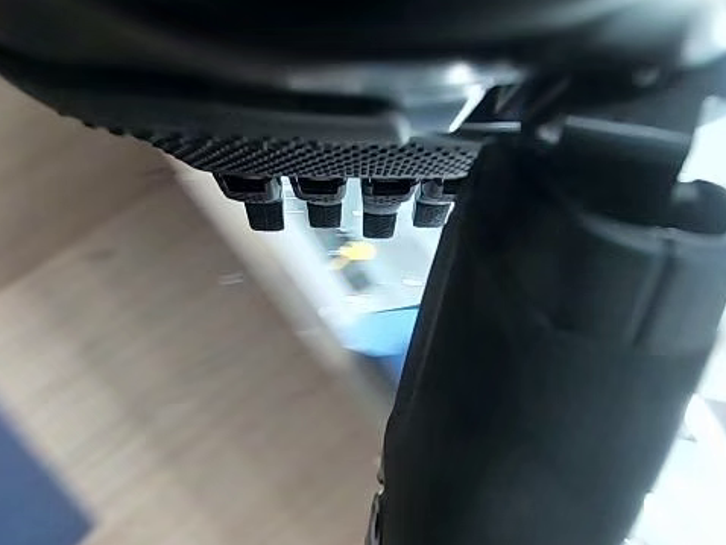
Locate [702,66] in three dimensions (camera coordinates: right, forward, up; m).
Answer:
(0.034, 0.047, 0.020)

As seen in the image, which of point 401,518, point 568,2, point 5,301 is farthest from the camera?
point 5,301

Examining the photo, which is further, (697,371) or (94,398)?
(94,398)

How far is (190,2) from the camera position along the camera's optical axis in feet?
0.141

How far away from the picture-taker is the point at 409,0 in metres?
0.041

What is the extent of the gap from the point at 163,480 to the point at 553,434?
0.639 m

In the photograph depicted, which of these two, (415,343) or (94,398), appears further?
(94,398)

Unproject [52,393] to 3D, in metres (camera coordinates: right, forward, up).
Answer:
(-0.384, 0.552, -0.150)

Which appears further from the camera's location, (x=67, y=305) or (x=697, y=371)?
(x=67, y=305)

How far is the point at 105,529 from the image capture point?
542mm

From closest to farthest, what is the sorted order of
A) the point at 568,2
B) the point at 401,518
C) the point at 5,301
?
the point at 568,2
the point at 401,518
the point at 5,301

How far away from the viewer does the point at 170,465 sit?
0.573 metres

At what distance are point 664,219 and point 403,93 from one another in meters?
0.029

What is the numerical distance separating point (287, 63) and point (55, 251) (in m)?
0.625

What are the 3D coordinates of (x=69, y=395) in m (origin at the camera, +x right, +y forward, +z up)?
(-0.366, 0.557, -0.153)

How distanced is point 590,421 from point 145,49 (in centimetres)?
6.0

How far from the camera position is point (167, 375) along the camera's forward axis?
0.588m

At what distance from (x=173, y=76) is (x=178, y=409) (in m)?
0.614

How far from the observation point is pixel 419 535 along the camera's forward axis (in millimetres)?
61

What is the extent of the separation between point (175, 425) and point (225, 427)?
0.207 feet

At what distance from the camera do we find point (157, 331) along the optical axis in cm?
59.3

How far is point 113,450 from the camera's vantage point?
22.02 inches

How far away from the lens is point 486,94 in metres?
0.051
